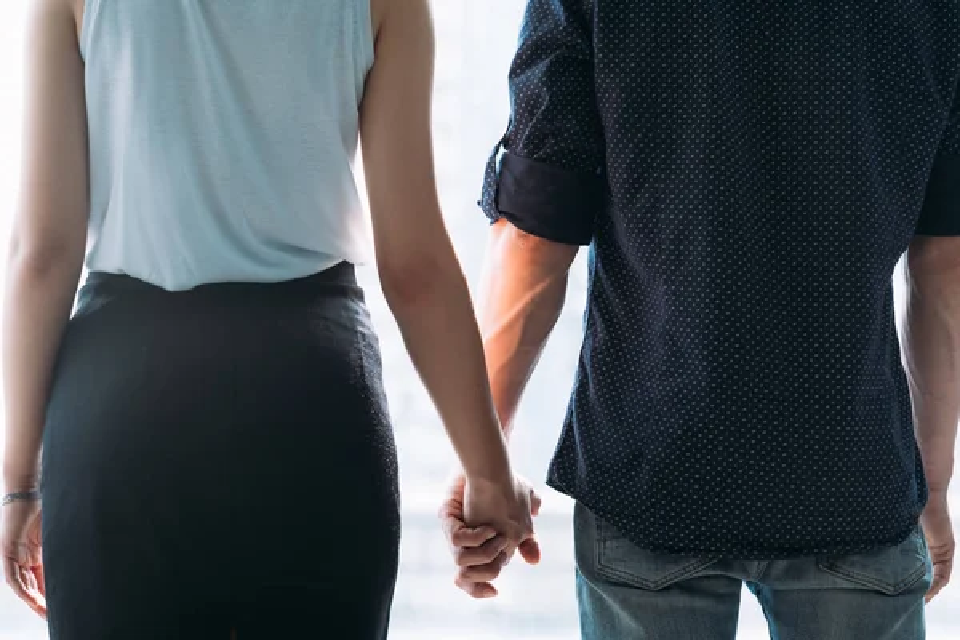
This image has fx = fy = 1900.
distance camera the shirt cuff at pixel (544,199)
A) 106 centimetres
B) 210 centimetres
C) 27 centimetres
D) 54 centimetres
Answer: B)
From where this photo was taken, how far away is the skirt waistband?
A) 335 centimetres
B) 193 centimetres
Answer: B)
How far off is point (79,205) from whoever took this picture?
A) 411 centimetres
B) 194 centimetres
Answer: B)
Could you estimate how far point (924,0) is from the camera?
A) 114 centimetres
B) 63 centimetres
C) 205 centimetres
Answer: C)
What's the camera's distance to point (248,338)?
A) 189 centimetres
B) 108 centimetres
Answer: A)
